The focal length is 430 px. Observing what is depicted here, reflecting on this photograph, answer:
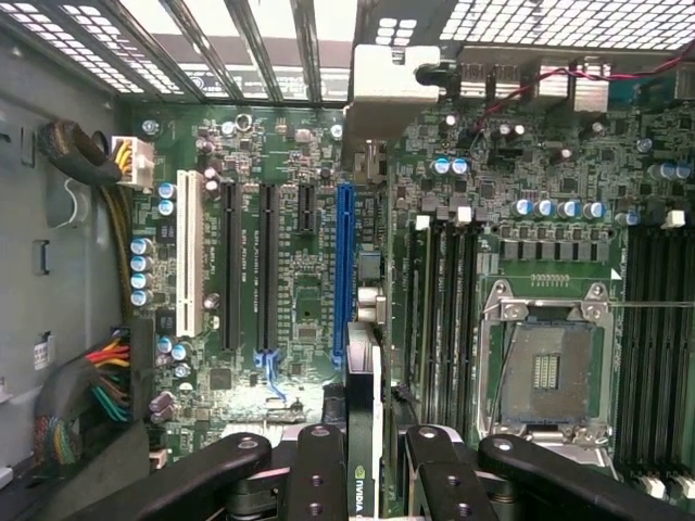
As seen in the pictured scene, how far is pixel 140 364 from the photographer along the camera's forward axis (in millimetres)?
218

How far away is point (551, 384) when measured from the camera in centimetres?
24.1

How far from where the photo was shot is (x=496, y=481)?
0.10 metres

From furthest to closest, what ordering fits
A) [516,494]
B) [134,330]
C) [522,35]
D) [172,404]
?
[172,404] > [134,330] > [522,35] > [516,494]

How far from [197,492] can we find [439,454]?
5.2 cm

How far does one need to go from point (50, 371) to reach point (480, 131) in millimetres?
227

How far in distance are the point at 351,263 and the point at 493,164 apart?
0.311ft

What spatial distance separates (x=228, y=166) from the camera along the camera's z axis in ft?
0.75

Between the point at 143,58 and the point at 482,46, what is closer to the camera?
the point at 143,58

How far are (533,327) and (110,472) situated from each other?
0.22 meters

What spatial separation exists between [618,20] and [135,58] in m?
0.20

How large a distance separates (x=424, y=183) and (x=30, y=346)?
7.69 inches

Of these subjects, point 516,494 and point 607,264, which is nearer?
point 516,494

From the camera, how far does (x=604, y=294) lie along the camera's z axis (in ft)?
0.78

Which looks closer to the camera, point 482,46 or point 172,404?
point 482,46

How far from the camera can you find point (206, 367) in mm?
235

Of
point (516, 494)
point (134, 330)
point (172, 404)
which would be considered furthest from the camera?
point (172, 404)

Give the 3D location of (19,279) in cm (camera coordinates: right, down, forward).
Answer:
(-12.4, 0.5, 16.0)

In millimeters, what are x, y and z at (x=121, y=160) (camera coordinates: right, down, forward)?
(-106, -49, 199)

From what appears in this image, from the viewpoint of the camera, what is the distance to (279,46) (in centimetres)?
16.4

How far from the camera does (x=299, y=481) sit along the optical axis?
85mm

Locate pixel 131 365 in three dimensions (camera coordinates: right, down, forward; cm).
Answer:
(-10.7, 5.0, 21.2)

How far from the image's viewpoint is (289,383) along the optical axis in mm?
237
